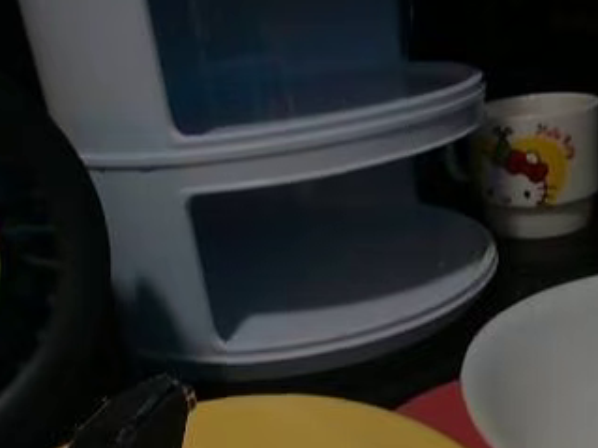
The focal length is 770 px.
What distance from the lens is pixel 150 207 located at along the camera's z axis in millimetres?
346

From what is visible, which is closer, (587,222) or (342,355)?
(342,355)

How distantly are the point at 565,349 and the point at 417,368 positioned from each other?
12.0 cm

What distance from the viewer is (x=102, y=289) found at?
0.28 m

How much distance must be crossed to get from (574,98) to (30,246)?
1.224ft

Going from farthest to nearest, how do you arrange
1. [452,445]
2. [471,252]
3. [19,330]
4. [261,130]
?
[471,252], [261,130], [19,330], [452,445]

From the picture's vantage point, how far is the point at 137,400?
0.325 feet

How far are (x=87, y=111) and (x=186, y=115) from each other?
0.04 meters

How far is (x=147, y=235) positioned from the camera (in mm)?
353

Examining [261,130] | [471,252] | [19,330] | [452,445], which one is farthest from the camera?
[471,252]

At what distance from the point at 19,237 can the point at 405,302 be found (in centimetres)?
19.2

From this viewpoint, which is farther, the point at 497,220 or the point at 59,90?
the point at 497,220

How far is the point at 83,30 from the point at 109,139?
0.05 meters

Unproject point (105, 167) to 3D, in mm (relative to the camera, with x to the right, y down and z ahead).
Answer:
(-86, -25, 353)

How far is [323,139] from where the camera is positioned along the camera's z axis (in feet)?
1.09

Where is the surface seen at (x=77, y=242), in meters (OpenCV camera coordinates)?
(-0.076, 0.007, 0.271)

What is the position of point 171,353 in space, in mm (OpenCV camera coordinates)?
(-60, 62, 369)

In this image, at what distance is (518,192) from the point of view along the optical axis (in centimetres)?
47.2

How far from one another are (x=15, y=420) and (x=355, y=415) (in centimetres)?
11.5

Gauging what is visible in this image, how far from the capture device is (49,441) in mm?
270

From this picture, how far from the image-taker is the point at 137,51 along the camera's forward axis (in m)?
0.32

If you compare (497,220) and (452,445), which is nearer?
(452,445)

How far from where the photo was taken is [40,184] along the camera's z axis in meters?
0.27
